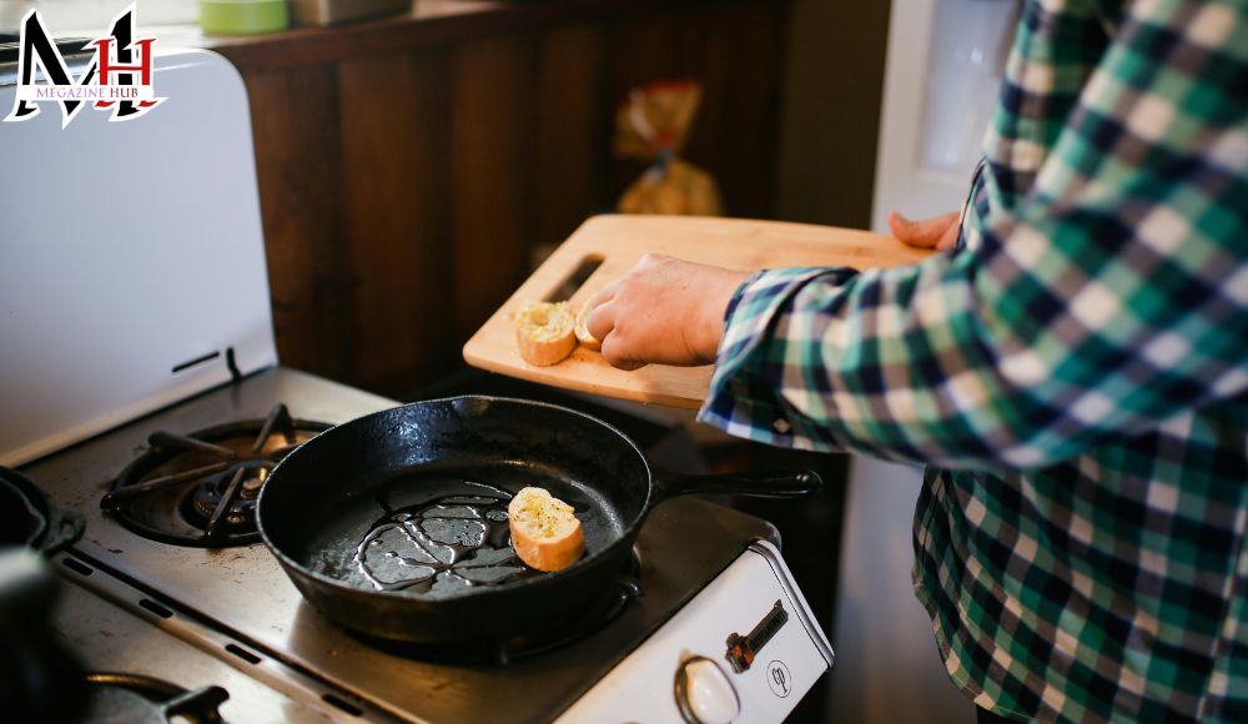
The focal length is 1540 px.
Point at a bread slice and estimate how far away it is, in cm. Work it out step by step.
Location: (544, 529)
Edges: (517, 493), (569, 564)
Size in the image = sqrt((569 - 517)^2 + (564 - 493)^2) = 88 px
True size: about 5.7 cm
Depth = focal length * true size / size in the image = 1540 * 5.7 / 88 = 99.8 cm
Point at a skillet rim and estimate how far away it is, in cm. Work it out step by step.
Location: (473, 589)
Edges: (260, 529), (653, 496)
Size in the image = sqrt((653 - 260)^2 + (529 - 496)^2) = 394 px
True size: about 23.4 cm
Depth = focal length * true size / size in the image = 1540 * 23.4 / 394 = 91.5 cm
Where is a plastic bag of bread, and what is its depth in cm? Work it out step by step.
Location: (660, 147)
Edges: (650, 84), (677, 214)
Size in the image = sqrt((677 - 650)^2 + (214 - 84)^2) = 133 px
True size: about 16.6 cm
Depth = focal length * true size / size in the image = 1540 * 16.6 / 133 = 192.2 cm
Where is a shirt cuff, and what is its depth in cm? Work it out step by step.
Location: (760, 361)
Edges: (746, 438), (776, 270)
Size in the image = sqrt((776 - 746)^2 + (438 - 270)^2) = 171 px
True size: about 10.2 cm
Depth = focal length * true size / size in the image = 1540 * 10.2 / 171 = 91.9 cm
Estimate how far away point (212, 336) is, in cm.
127.3
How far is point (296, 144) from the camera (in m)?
1.446
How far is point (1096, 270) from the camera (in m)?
0.771
